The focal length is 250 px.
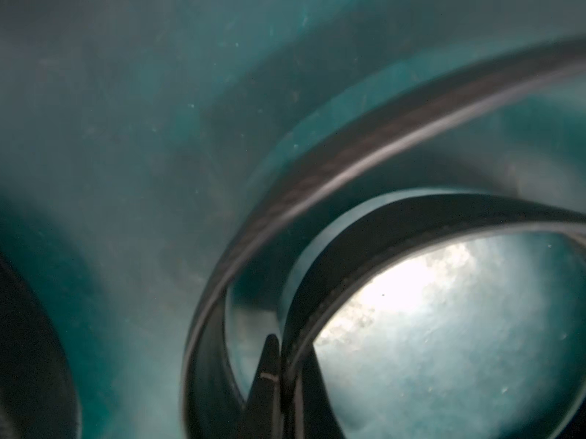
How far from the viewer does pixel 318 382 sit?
0.241 ft

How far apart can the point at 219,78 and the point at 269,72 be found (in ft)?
0.060

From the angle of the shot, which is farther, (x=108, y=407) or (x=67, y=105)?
(x=108, y=407)

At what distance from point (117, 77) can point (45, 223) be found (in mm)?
68

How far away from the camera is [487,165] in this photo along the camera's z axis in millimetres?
93

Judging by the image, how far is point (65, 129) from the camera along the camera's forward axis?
0.091 metres

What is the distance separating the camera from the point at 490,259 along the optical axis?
0.330 ft

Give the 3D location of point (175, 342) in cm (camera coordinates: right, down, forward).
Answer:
(-5.5, 5.4, 11.4)

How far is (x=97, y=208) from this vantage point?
9.8 centimetres

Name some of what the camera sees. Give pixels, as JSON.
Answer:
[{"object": "strap", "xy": [386, 232]}]

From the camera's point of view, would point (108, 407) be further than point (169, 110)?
Yes

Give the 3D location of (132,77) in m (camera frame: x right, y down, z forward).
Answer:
(-0.060, -0.049, 0.087)

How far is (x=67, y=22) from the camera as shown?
0.082 metres

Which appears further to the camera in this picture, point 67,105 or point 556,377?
point 556,377

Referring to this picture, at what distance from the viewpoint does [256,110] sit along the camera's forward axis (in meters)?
0.089

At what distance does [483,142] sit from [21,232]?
0.625ft

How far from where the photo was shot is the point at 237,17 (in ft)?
0.270
